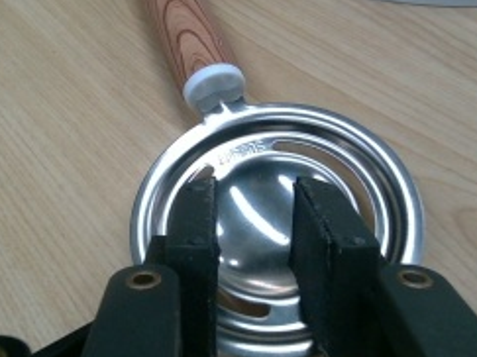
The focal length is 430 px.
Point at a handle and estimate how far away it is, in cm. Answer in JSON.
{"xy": [199, 53], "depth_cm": 13.4}
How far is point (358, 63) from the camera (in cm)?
15.1
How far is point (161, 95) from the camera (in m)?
0.15
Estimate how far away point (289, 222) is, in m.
0.10
